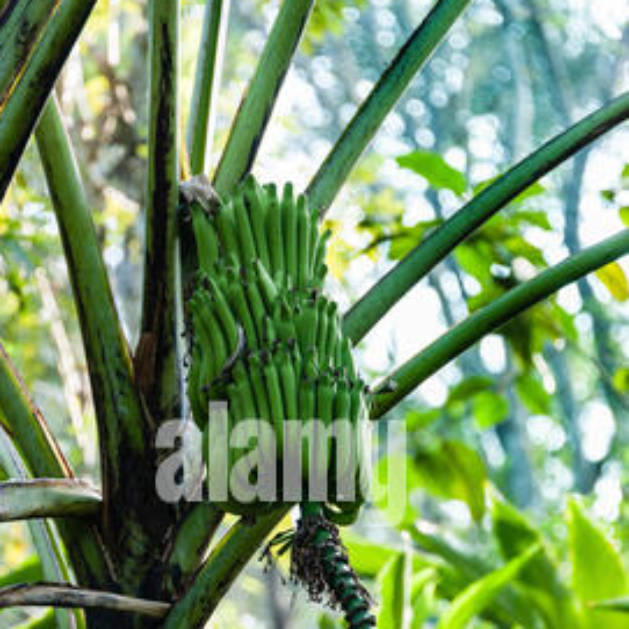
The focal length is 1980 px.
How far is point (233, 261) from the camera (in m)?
3.35
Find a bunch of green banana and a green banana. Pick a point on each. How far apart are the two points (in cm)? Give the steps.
Bunch of green banana: pixel (275, 344), depth: about 314.3 cm
Green banana: pixel (291, 233), depth: about 335.4 cm
Gap in the image plane: about 20.7 cm
Depth gap = 335.4 - 314.3 = 21.1 cm
Straight-line distance = sqrt(gap in the image plane^2 + depth gap^2) = sqrt(20.7^2 + 21.1^2) = 29.6 cm
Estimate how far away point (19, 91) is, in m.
2.94
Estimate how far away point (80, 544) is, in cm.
342.1
